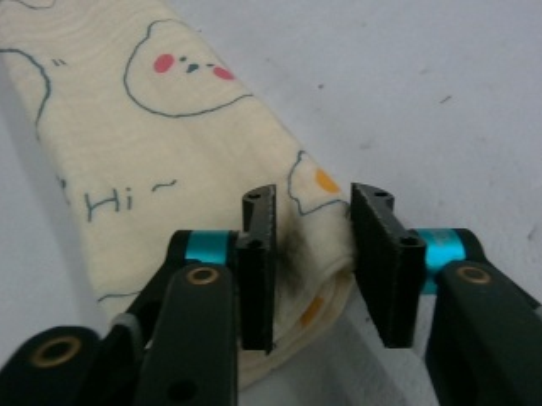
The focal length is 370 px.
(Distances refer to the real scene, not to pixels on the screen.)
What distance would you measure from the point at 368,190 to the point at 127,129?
0.099 m

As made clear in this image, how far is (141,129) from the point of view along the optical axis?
0.142 meters

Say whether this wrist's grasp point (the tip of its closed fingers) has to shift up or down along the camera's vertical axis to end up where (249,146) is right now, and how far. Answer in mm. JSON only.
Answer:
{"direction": "up", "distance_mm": 25}

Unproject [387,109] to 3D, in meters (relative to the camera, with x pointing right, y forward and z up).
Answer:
(0.041, 0.128, 0.033)

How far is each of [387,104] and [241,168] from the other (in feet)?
0.187

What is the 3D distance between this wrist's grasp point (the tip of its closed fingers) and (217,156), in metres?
0.037

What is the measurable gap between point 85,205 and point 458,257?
0.111 metres

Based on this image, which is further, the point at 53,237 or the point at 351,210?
the point at 53,237

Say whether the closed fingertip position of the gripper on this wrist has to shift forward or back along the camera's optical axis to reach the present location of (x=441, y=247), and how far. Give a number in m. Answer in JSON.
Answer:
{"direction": "back", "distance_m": 0.037}

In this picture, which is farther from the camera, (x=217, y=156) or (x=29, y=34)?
(x=29, y=34)

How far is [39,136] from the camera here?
0.490 ft

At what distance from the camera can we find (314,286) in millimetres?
89

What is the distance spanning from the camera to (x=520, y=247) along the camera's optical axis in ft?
0.327

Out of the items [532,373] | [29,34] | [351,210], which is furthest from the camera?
[29,34]

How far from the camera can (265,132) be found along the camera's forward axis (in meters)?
0.121

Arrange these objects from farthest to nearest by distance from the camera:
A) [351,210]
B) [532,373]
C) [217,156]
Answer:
[217,156] → [351,210] → [532,373]

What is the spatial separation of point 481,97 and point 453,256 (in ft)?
0.249

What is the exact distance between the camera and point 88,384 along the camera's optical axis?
0.049 meters

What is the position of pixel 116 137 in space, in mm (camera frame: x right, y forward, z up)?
(-59, 142, 25)

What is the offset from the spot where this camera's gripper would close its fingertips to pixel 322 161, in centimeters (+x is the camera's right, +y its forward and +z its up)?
(0.7, 0.7, 2.0)

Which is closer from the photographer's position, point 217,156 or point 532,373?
point 532,373

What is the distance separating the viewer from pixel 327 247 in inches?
3.55

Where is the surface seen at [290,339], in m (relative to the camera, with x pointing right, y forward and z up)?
(0.005, 0.090, -0.033)

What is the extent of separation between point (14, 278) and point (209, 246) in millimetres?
92

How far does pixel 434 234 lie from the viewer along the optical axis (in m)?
0.078

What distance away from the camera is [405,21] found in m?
0.145

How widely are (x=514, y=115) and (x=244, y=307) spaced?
10.7 centimetres
